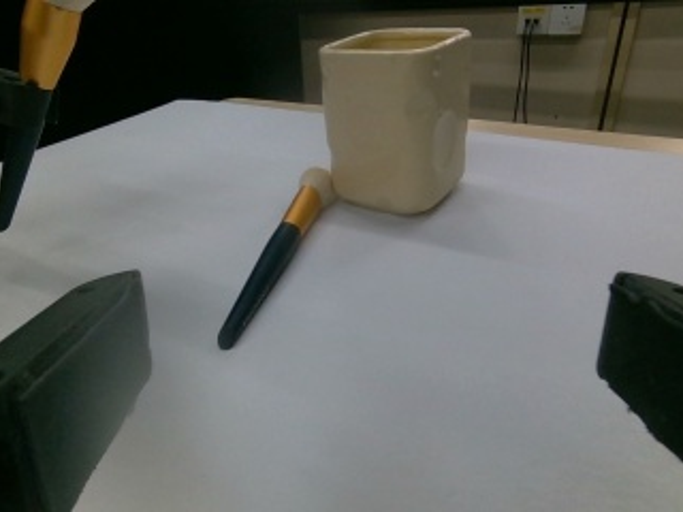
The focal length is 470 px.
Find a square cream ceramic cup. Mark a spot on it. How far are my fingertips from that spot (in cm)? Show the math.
Where the fingertips would meet: at (366, 282), depth ≈ 11.2 cm
Square cream ceramic cup: at (395, 69), depth ≈ 26.5 cm
Forward = object depth − fingertip depth = 26.5 − 11.2 = 15.3 cm
Right of the fingertips ≈ 2.9 cm
Down from the fingertips ≈ -11.3 cm
Total distance = √(forward² + right² + down²) = √(15.3² + 2.9² + (-11.3)²) = 19.2 cm
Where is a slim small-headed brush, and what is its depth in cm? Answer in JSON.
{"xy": [316, 197], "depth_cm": 32.9}
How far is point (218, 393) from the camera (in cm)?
20.6
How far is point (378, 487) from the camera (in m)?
0.162
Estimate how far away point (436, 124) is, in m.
0.286
